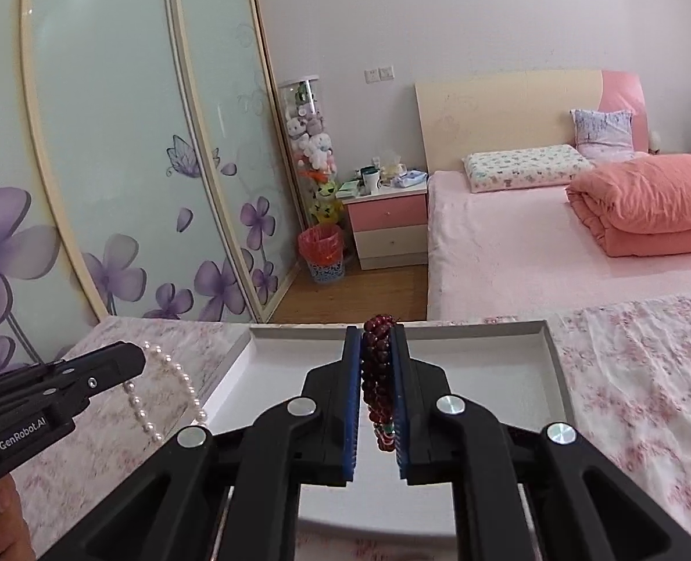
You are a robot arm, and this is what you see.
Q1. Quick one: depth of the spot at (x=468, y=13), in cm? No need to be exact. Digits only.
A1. 155

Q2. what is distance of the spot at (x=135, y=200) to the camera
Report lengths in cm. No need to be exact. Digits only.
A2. 110

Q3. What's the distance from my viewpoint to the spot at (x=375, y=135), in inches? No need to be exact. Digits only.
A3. 81

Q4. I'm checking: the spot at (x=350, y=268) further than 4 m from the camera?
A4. No

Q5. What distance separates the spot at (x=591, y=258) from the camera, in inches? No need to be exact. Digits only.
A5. 36

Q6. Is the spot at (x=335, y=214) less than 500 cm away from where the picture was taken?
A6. Yes

